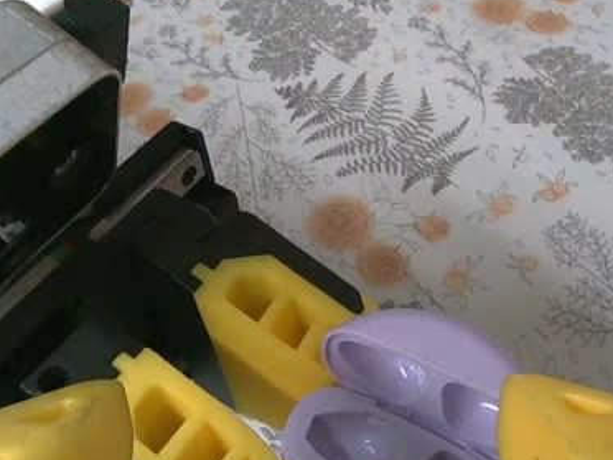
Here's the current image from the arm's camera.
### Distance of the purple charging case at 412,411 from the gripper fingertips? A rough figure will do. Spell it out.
Four centimetres

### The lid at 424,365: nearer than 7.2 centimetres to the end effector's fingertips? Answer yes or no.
Yes

